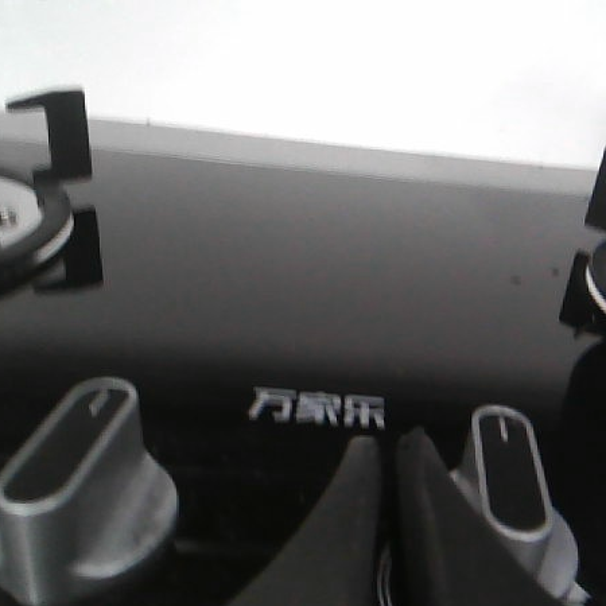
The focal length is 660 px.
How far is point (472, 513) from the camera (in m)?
0.088
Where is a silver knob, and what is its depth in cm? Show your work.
Location: (82, 511)
Opposite edges: (39, 425), (106, 588)
Size in the image = √((106 - 39)² + (588 - 425)²) = 176 px
Physical size ≈ 3.8 cm
Distance = focal length · physical size / size in the image = 660 · 3.8 / 176 = 14.2 cm
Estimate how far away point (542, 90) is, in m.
0.541
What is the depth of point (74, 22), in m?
0.502
